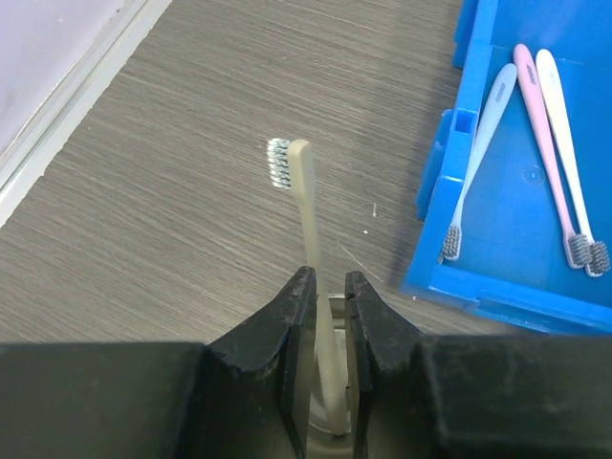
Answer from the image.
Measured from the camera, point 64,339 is 0.282 meters away.
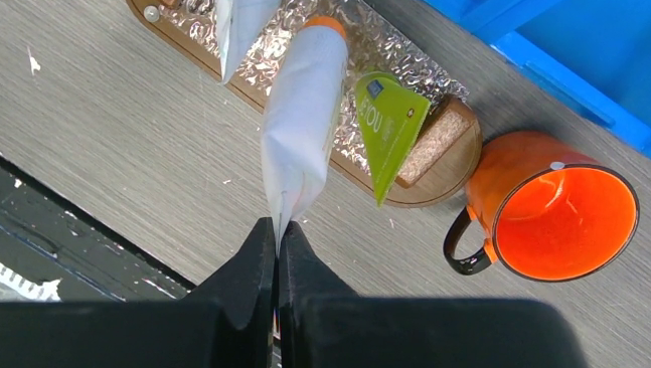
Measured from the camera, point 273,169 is 0.140 meters away.
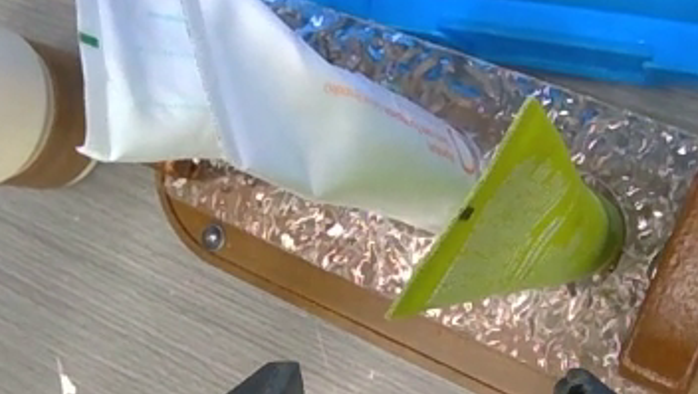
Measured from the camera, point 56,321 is 0.440 meters away.
